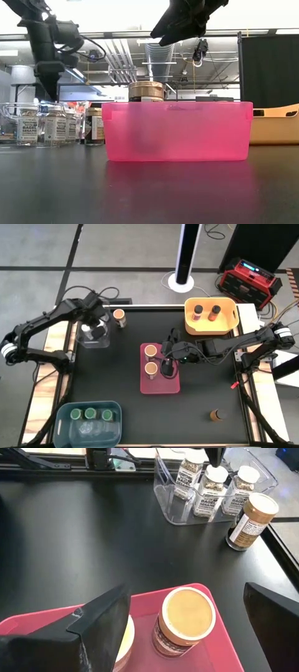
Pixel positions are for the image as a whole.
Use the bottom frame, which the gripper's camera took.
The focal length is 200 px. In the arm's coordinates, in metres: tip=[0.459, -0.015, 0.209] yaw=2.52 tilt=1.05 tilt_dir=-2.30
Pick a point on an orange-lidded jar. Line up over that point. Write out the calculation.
Orange-lidded jar: pixel (185, 622)
Where the gripper would land: (153, 669)
Error right in the image ≈ 0.021 m
Error up in the image ≈ 0.024 m
Image right, in the arm's axes = (cos(yaw), sin(yaw)) = (cos(2.52), sin(2.52)) = (-0.813, 0.582)
Image up, in the arm's axes = (-sin(yaw), cos(yaw)) = (-0.582, -0.813)
Move = error right · image right + error up · image up = 0.021 · (-0.813, 0.582) + 0.024 · (-0.582, -0.813) = (-0.031, -0.007) m
New position = tip + move = (0.459, -0.015) + (-0.031, -0.007) = (0.428, -0.022) m
Distance to move = √((-0.031)² + (-0.007)²) = 0.032 m
Lined up before the move (within 0.02 m)? 0.032 ≥ 0.02, so no
